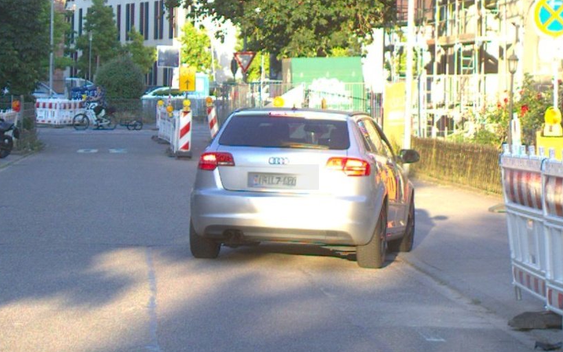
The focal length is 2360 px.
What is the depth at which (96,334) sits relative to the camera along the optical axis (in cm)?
1418

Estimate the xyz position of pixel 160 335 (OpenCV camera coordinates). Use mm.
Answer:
(-730, 954, 14210)

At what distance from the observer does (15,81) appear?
65521 millimetres

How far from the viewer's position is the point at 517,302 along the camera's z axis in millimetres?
17692

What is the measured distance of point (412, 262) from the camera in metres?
22.2

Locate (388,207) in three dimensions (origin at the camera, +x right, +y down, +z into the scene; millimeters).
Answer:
(920, 269, 20508)

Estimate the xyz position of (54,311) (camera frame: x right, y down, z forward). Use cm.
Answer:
(-152, 90, 1570)

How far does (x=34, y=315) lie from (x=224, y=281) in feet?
11.5

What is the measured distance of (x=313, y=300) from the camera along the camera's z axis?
17.2m

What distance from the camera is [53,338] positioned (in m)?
13.8

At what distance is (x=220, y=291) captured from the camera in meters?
17.5

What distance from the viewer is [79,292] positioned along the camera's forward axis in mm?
17192

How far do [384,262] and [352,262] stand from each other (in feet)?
2.43

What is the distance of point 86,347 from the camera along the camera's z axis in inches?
528
